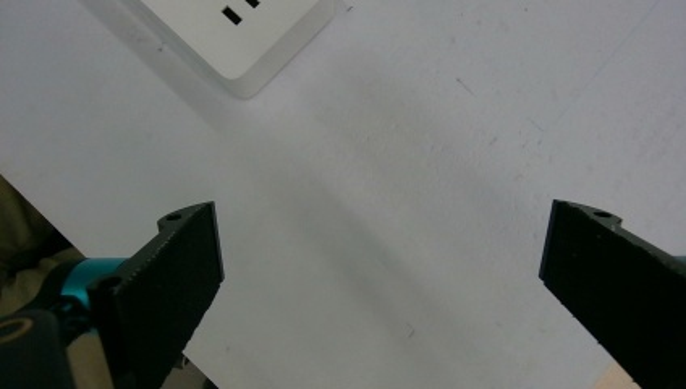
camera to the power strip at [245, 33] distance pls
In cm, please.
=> 19.4 cm.
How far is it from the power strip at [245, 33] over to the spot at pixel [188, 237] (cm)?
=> 15.0 cm.
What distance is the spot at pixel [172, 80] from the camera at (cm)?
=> 22.0 cm.
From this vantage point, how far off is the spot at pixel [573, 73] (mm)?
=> 227 mm.
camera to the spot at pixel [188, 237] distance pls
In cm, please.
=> 8.4 cm.
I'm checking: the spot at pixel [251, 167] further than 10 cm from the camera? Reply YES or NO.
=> YES.
